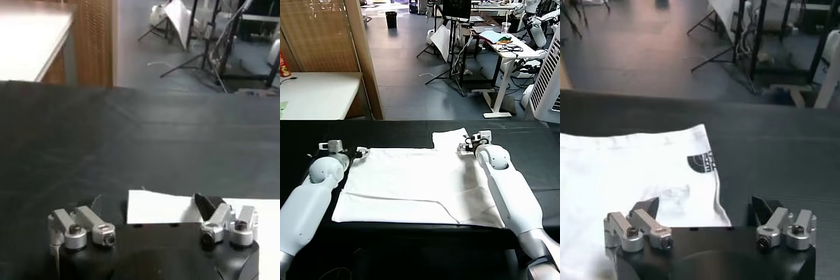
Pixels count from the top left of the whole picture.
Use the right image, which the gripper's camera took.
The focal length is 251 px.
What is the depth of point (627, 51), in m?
2.59
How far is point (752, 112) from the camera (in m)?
0.33
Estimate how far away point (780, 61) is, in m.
2.41
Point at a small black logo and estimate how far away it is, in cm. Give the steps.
Location: (701, 161)
Edge pixels: (689, 166), (713, 160)
Size in the image = sqrt((713 - 689)^2 + (166 - 160)^2) = 25 px
True size ≈ 2.6 cm
Distance from the camera = focal length * true size / size in the image = 251 * 2.6 / 25 = 26.1 cm
